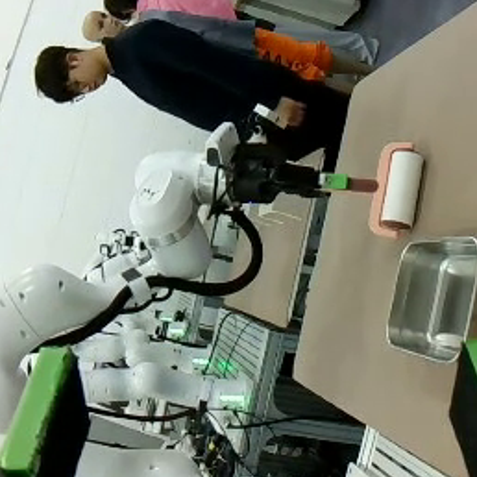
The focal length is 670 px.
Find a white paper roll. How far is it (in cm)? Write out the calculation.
Pixel: (398, 211)
Edge pixels: (396, 228), (408, 149)
Span in the image = √((408 - 396)² + (228 - 149)²) = 80 px
Real span ≈ 10.8 cm
Distance = focal length × real span / span in the image = 670 × 10.8 / 80 = 90.5 cm
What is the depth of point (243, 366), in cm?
231.0
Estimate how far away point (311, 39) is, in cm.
416.7
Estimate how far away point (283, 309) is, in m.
2.093
